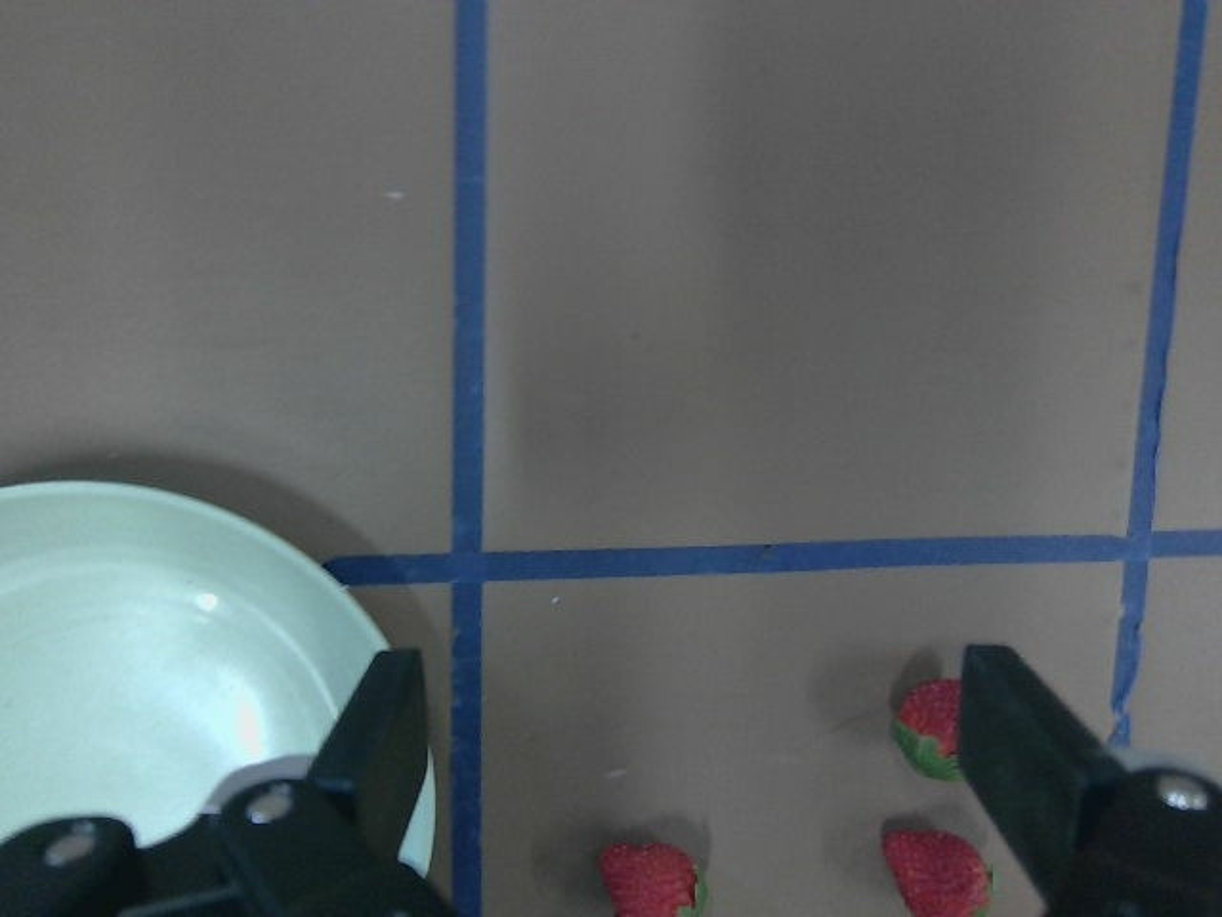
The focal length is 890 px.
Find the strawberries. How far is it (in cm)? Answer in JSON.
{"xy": [930, 725], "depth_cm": 29.5}
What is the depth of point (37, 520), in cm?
25.2
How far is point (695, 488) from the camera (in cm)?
29.6
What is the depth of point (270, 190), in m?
0.266
